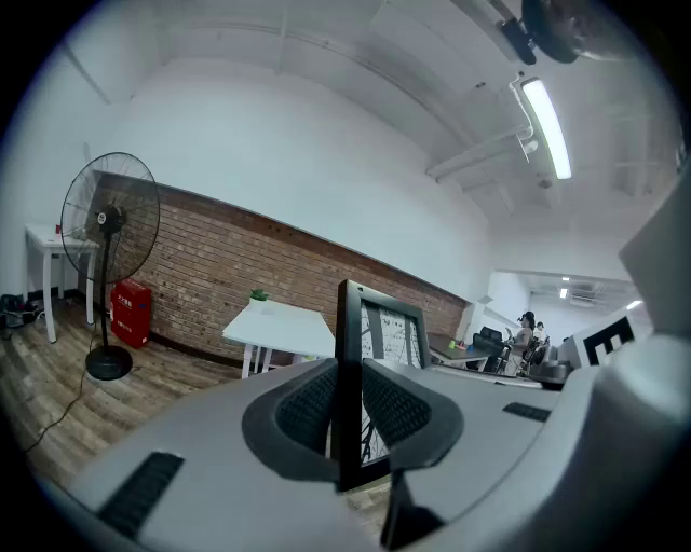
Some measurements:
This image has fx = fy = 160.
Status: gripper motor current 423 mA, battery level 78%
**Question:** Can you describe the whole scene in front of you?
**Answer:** My gripper is holding a dark-framed picture in an office-like room with a wood-look floor and a wall that is brick below and white above. On the left there are a black standing fan, a red box and a white table, and another white table stands near the wall. People and dark chairs are visible in the background on the right, under bright ceiling lights.

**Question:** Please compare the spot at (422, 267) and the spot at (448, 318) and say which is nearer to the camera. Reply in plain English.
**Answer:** Looks like the spot at (422, 267).

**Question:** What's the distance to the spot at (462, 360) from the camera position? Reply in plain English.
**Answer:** Looks like 1.29 m.

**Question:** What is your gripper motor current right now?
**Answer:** My gripper motor current is 423 mA.

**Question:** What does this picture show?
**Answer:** It shows a gripper holding a black-framed picture in a large room with white tables, a standing fan and a partly brick wall.

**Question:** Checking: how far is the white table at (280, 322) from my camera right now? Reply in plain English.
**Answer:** It's about 0.96 m away.

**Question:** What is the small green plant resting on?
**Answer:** The green plant is on a white table by the brick wall.

